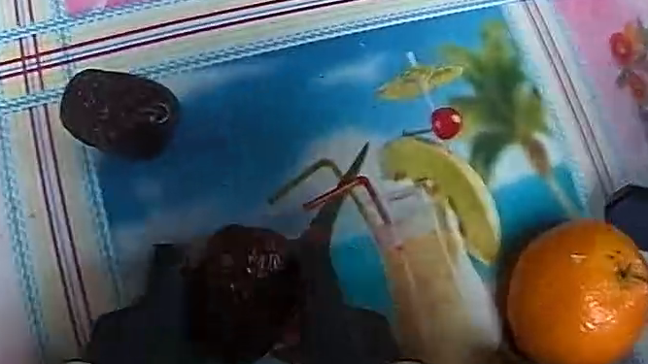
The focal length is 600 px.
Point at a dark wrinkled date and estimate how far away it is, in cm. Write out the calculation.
Position in the image: (120, 114)
Endpoints: (61, 97), (173, 129)
Apparent size = sqrt((173 - 61)^2 + (129 - 97)^2) = 116 px
True size: about 2.6 cm
Distance from the camera = focal length * true size / apparent size = 600 * 2.6 / 116 = 13.4 cm
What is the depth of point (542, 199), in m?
0.146
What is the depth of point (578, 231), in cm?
11.7
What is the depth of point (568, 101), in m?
0.159
